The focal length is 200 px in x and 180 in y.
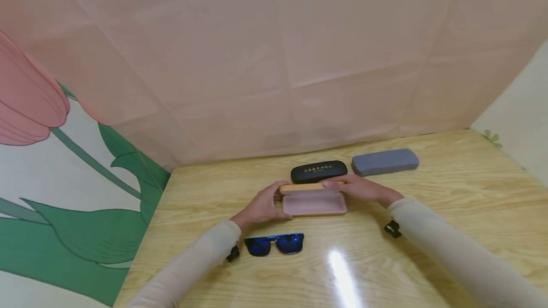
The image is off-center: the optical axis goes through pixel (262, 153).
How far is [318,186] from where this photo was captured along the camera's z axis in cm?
48.7

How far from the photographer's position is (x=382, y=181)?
54.8cm

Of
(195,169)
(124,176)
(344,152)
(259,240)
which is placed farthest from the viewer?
(195,169)

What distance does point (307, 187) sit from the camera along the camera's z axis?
0.492m

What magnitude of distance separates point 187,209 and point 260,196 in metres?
0.264

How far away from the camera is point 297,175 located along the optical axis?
1.939 feet

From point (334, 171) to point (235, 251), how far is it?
1.122 feet

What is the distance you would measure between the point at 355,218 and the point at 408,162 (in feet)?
0.735

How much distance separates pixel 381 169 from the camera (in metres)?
0.543

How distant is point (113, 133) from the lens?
56.4 cm

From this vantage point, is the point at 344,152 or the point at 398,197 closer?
the point at 398,197

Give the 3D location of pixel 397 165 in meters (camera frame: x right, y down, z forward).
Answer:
(0.357, 0.036, 0.538)

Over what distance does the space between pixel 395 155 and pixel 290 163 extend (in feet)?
0.972

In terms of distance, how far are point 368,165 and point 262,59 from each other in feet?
1.329

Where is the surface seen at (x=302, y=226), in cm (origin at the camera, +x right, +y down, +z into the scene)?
(9.8, 20.2, 50.3)

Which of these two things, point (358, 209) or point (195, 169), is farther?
point (195, 169)

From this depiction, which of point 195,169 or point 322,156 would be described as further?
point 195,169

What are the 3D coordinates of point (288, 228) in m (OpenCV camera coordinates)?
(0.063, 0.206, 0.502)

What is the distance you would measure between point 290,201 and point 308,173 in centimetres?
10.3

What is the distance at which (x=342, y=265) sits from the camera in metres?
0.425

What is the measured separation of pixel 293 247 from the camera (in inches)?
18.43

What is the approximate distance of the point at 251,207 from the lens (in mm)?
485

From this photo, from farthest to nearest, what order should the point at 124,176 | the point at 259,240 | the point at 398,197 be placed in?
1. the point at 124,176
2. the point at 259,240
3. the point at 398,197
